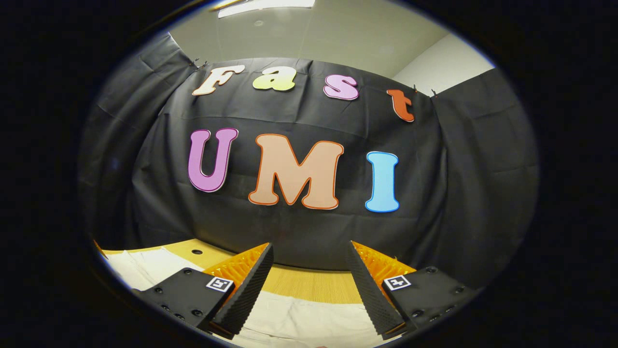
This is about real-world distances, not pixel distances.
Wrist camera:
how far is it the point at [364, 68] to the point at [370, 214]
No need to be exact. Tell me briefly.
Answer:
Around 104 inches, point to point.
What's the camera's distance to the table at pixel [314, 290]? No need to be exact. Tell me briefly.
Answer:
I'd estimate 17 inches.
What's the distance from my viewpoint to the point at [442, 157]? No need to be exact. Tell me briefly.
Answer:
Roughly 28 inches from the viewpoint.
Report the depth value at the point at [329, 100]. No need to be exact. Tell me briefly.
Answer:
Its depth is about 27 inches.
Depth estimate for the point at [414, 191], please. No need to be exact. Tell me briefly.
Answer:
Maybe 25 inches.
What's the range from the camera to the point at [364, 68]? No need to be exact. Tell me briefly.
Answer:
Roughly 73 inches from the viewpoint.
Could you estimate how far the point at [193, 161] is from the camera? No need to be exact. Tell me briefly.
Answer:
Its depth is about 22 inches.
